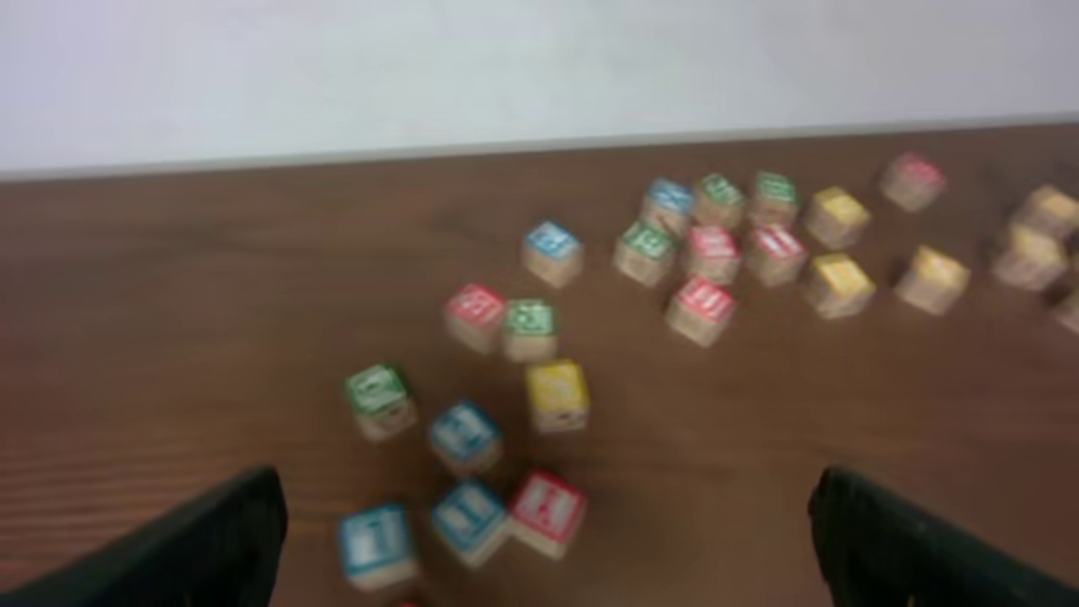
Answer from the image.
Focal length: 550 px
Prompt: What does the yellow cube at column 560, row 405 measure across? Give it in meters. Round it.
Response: Roughly 0.04 m

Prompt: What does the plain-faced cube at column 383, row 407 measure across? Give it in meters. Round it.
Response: Roughly 0.03 m

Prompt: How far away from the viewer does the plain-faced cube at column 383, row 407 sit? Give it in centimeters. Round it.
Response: Roughly 33 cm

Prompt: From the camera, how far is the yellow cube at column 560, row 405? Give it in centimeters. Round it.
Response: Roughly 33 cm

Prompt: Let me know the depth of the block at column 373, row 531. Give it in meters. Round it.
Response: Roughly 0.28 m

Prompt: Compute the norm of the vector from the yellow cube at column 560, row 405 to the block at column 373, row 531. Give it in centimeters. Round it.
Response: Roughly 12 cm

